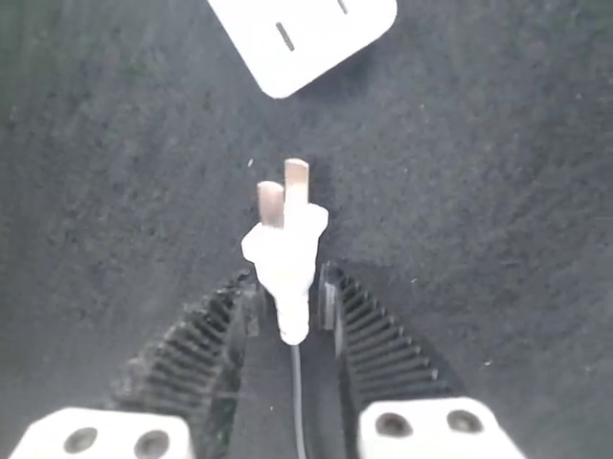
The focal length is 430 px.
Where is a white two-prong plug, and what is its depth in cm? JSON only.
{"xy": [282, 244], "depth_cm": 11.0}
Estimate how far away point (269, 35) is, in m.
0.088
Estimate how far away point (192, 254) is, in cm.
12.1
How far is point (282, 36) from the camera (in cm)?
8.8
